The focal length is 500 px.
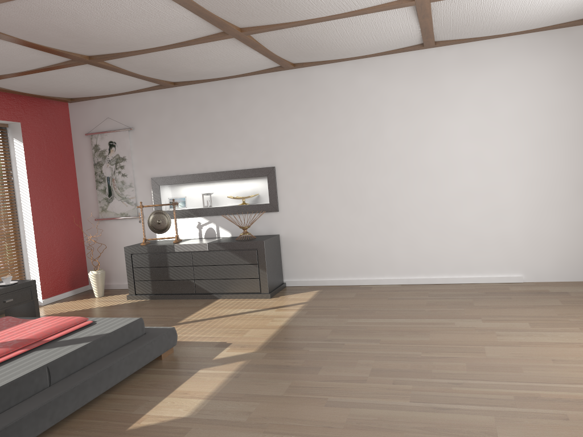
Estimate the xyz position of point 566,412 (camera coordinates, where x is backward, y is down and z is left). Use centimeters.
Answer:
(-239, 92, -131)

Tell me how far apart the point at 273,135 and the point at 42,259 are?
3.05 m

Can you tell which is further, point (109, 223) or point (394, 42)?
point (109, 223)

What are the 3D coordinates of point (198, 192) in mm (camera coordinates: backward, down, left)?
(-6274, -322, 1150)

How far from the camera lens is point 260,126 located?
5688 mm

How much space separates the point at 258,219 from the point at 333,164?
42.1 inches

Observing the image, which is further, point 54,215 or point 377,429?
point 54,215

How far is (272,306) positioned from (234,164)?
5.99 feet

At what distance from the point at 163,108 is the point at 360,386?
432 cm

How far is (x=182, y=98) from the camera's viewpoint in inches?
234

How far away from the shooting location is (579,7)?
3.90 metres

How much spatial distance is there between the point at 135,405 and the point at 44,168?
4064mm

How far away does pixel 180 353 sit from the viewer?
3.74 meters

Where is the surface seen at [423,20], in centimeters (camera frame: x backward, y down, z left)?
(-396, -155, -103)

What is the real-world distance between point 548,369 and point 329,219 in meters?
2.98

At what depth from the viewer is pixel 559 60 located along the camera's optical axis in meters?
4.75

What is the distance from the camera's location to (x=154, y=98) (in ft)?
19.8

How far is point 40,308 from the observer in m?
5.67

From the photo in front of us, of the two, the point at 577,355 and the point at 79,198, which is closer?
the point at 577,355

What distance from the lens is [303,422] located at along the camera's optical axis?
2.51 metres

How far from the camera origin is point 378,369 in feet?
10.2

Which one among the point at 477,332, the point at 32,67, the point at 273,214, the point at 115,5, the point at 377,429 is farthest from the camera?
the point at 273,214

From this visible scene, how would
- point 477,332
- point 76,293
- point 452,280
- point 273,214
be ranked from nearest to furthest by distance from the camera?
point 477,332
point 452,280
point 273,214
point 76,293
